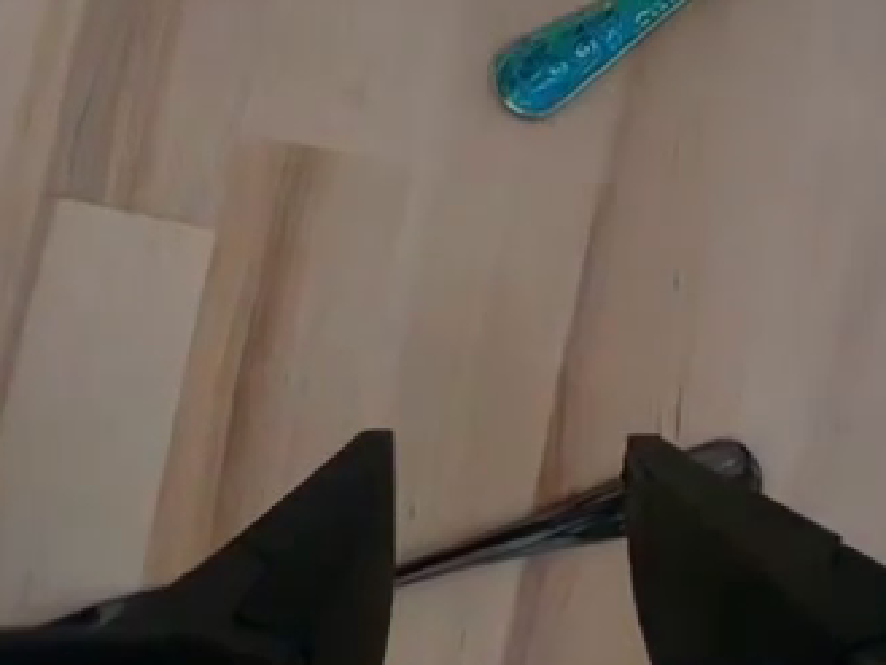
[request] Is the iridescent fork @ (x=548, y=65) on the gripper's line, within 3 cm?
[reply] no
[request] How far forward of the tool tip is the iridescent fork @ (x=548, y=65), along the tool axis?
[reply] 13.6 cm
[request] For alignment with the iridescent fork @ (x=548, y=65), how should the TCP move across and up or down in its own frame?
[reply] right by 1.4 cm, up by 4.3 cm
